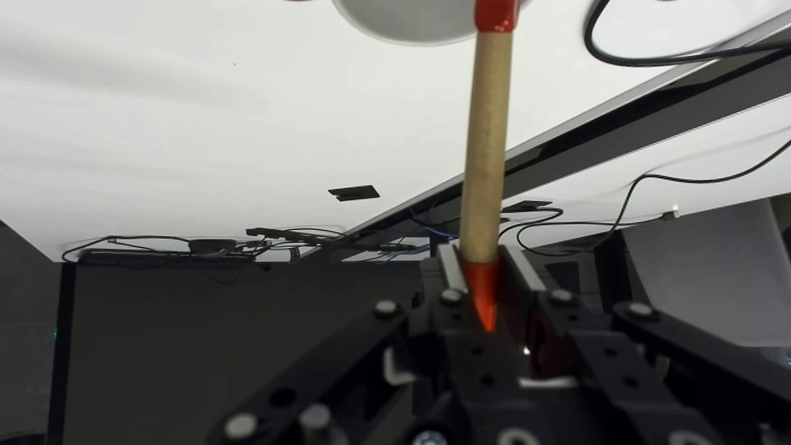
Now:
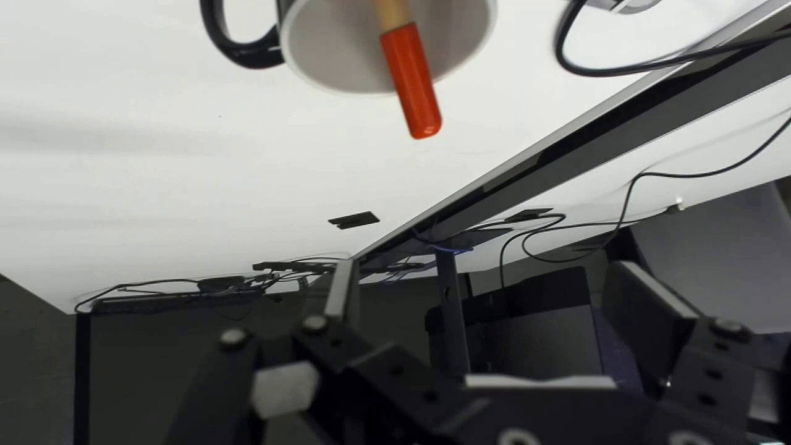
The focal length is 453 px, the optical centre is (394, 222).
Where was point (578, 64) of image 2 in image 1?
[605, 51]
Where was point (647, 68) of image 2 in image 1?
[673, 62]
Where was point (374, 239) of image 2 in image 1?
[371, 215]
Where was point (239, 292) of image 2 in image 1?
[229, 257]
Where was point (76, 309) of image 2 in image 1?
[63, 257]
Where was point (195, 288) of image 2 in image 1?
[186, 247]
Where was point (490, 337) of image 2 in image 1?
hidden
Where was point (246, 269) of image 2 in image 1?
[239, 233]
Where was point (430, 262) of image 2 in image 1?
[423, 245]
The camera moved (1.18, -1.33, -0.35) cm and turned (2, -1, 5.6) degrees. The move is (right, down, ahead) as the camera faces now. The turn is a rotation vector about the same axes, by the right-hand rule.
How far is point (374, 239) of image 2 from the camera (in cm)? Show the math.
Same point in image 1: (371, 215)
Lens distortion: small
With the camera's turn undone = (371, 215) rotated by (-2, 1, -5.6) degrees = (379, 233)
Disparity in y = 233 - 239 = -6 px, too small to triangulate
Depth ≈ 97.3 cm
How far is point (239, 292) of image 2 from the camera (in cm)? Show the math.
Same point in image 1: (229, 257)
Lens distortion: small
With the camera's turn undone = (229, 257) rotated by (-2, 1, -5.6) degrees = (242, 288)
Disparity in y = 288 - 292 = -4 px, too small to triangulate
Depth ≈ 133.3 cm
